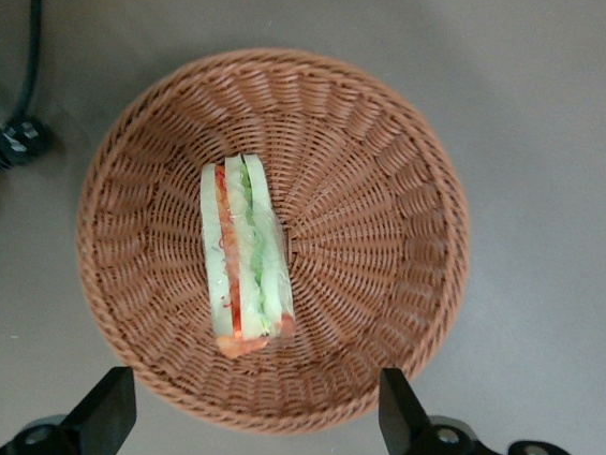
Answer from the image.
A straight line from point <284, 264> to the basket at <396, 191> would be 12 cm long.
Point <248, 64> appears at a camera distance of 29 cm.
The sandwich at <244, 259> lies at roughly 27 cm from the camera.
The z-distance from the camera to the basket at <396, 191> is 34 cm.
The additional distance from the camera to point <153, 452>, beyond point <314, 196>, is 5 cm.
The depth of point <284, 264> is 28 cm.
